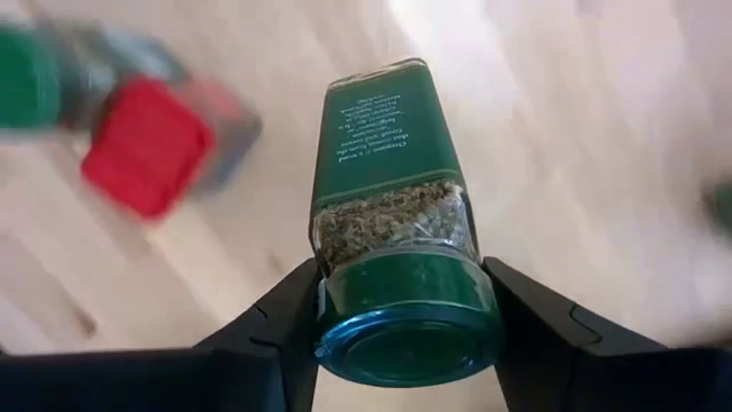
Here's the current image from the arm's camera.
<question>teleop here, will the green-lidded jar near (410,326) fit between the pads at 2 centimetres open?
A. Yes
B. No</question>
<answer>B</answer>
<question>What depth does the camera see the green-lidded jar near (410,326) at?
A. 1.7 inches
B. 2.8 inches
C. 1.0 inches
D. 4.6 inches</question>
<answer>B</answer>
